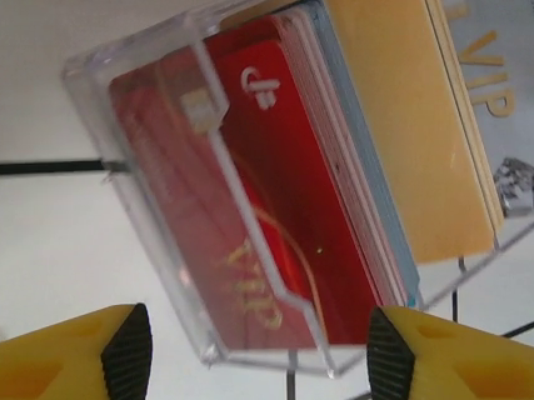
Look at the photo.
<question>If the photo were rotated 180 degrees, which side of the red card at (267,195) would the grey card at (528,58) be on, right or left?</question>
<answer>left</answer>
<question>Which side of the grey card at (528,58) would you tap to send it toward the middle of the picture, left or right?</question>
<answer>right</answer>
